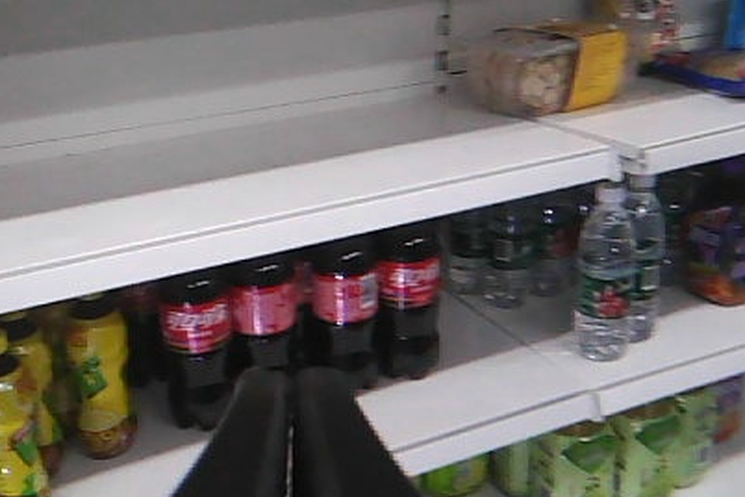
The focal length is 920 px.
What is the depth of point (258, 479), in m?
0.088
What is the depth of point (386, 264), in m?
1.061
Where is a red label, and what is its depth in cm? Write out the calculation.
Location: (262, 310)
Edge pixels: (231, 313), (294, 307)
Span in pixels = sqrt((294 - 231)^2 + (313 - 307)^2) = 63 px
Physical span ≈ 7.1 cm
Depth = focal length * physical span / span in pixels = 920 * 7.1 / 63 = 103.7 cm
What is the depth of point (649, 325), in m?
1.172
